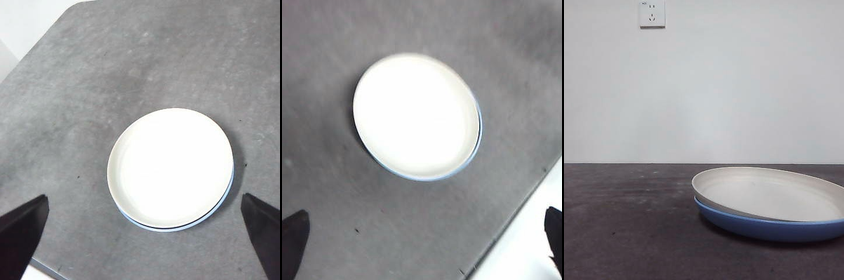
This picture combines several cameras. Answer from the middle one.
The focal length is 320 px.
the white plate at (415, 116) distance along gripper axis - 39.1cm
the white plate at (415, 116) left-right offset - 2.2cm left
